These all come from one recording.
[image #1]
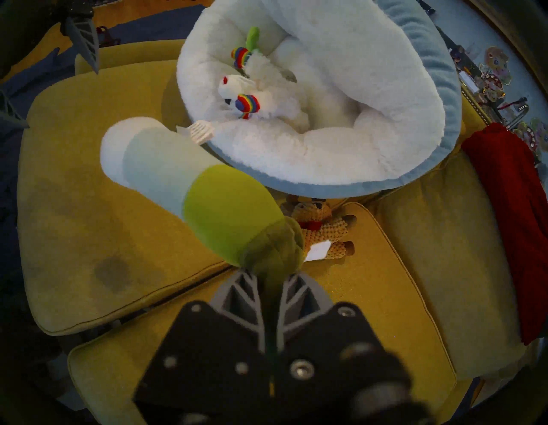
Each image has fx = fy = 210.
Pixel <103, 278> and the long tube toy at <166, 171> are 274 millimetres apart.
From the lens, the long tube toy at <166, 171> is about 107 millimetres away.
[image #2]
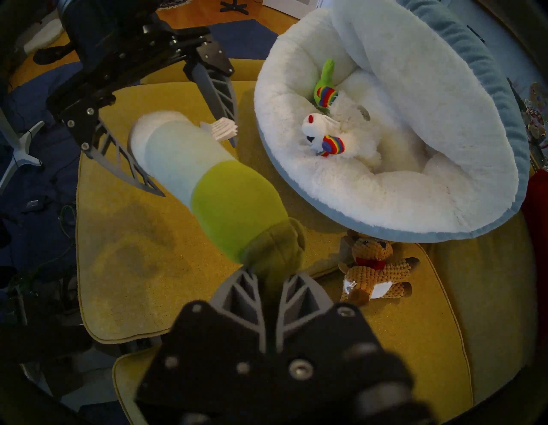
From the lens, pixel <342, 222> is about 318 millimetres away.
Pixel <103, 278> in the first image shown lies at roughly 268 millimetres from the camera.
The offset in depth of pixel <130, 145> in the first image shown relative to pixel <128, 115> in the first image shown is -258 millimetres.
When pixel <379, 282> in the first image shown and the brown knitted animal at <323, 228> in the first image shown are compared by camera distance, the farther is pixel <379, 282> in the first image shown.
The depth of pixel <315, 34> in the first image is 245 millimetres.
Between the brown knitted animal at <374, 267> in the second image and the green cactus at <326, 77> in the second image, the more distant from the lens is the green cactus.
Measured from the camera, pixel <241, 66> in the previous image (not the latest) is 281 millimetres away.
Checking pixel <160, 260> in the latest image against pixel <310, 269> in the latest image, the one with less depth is pixel <160, 260> in the latest image.
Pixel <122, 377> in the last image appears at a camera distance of 268 millimetres.
